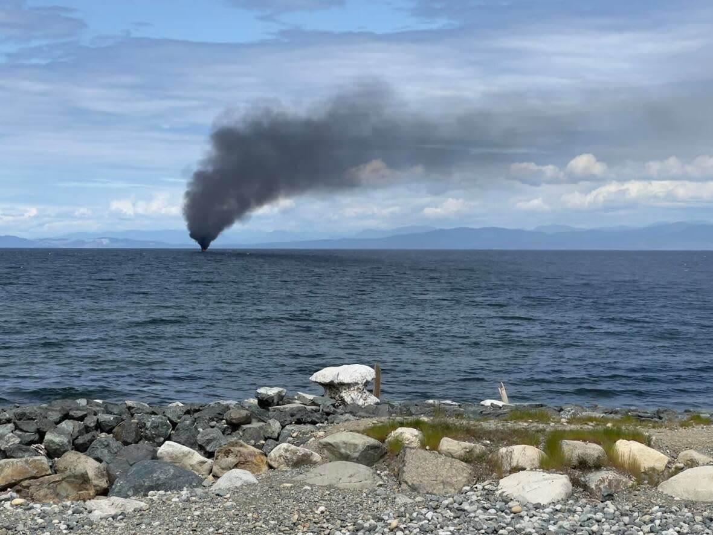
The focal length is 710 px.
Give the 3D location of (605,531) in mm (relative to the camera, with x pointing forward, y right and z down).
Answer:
(9641, 3358, 3566)

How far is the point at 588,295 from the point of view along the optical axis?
259ft

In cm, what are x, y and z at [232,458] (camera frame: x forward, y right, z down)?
(1348, -233, 361)

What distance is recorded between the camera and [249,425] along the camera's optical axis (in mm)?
16875

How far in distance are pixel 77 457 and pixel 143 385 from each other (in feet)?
58.7

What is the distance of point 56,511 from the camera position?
10.9m

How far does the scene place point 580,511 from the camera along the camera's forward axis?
412 inches

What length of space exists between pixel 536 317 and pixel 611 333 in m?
8.50

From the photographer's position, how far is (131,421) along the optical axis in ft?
53.0

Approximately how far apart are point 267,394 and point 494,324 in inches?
1365

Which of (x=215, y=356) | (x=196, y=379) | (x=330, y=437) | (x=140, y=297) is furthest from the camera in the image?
(x=140, y=297)

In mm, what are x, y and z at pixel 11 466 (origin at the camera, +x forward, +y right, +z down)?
(12555, -6063, 3496)

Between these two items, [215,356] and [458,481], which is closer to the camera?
[458,481]

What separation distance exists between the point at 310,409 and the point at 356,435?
5.44 m

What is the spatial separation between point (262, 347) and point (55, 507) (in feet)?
98.1

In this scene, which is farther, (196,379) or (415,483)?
(196,379)

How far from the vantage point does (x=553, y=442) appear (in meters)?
13.0

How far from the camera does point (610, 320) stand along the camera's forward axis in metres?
56.3

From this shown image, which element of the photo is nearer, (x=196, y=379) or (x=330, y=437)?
(x=330, y=437)

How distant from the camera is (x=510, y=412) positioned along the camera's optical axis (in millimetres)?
18734

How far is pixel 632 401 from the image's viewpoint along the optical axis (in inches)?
1195

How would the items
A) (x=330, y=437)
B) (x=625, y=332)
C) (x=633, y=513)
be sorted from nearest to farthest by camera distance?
(x=633, y=513)
(x=330, y=437)
(x=625, y=332)

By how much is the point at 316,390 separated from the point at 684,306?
169 ft
